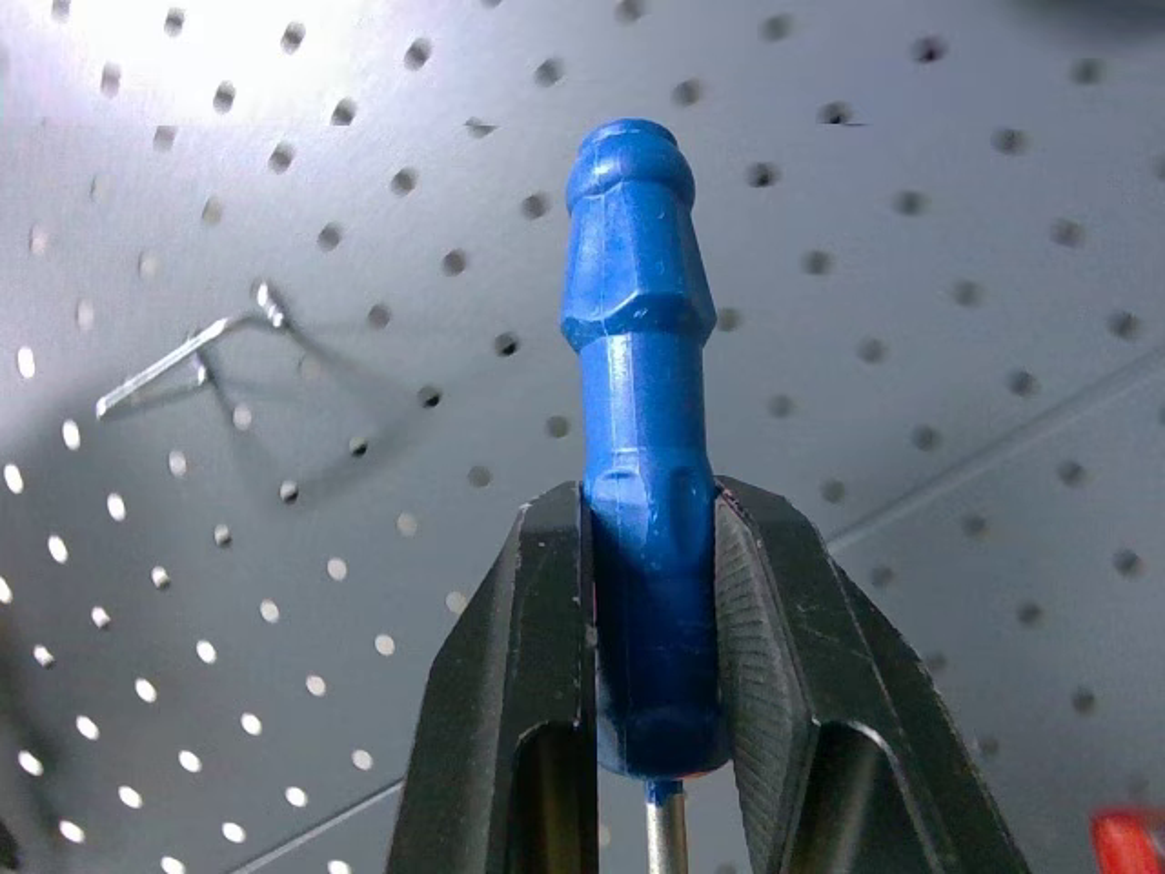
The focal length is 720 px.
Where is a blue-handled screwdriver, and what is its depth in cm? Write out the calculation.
Pixel: (636, 439)
Edges: (584, 498), (713, 495)
Size in the image = √((713 - 584)² + (498 - 495)²) = 129 px
Physical size ≈ 1.7 cm
Depth = focal length × physical size / size in the image = 720 × 1.7 / 129 = 9.5 cm
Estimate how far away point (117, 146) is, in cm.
22.5
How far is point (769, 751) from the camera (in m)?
0.067
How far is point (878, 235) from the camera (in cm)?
19.5
